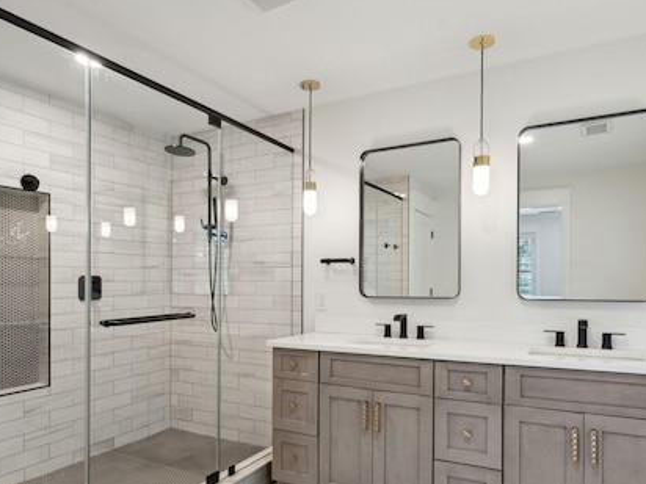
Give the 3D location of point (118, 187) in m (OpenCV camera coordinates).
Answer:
(-1.01, -0.26, 2.33)

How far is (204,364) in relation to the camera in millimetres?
2808

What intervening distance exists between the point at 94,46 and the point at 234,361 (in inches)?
78.0

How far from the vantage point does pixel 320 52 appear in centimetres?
265

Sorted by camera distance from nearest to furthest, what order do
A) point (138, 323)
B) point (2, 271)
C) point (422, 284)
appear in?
point (2, 271) < point (138, 323) < point (422, 284)

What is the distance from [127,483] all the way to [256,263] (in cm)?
150

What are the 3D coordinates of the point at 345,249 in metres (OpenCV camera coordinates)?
(0.16, 0.06, 3.19)

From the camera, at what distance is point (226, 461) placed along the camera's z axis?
275cm

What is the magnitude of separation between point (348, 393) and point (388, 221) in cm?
116

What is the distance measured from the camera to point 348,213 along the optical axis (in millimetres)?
3197

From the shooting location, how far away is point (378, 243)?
10.0 ft

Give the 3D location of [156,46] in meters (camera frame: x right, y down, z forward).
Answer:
(-0.90, -1.04, 2.60)

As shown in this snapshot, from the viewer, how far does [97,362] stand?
7.25ft

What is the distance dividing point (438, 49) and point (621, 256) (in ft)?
4.77

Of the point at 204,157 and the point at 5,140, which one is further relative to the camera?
the point at 204,157

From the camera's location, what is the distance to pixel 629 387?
1854mm

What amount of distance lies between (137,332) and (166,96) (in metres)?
1.25

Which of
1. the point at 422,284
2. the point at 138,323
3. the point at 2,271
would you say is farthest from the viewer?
the point at 422,284

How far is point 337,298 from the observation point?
3188mm

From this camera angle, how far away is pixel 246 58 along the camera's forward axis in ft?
8.96

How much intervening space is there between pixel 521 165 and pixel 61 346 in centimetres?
256

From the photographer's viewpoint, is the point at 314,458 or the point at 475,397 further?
the point at 314,458

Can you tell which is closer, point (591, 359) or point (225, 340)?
point (591, 359)
